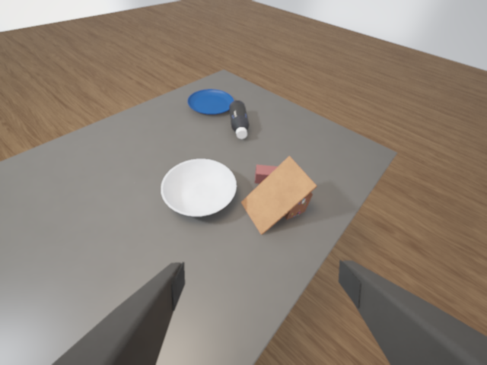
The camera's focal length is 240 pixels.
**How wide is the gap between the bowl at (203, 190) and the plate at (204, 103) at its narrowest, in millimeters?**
around 241 millimeters

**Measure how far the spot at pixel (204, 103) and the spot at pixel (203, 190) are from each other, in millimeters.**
around 391 millimeters

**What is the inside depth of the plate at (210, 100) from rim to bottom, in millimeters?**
around 13 millimeters

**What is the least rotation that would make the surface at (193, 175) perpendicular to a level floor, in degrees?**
around 50°

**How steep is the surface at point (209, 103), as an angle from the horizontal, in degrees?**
around 0°

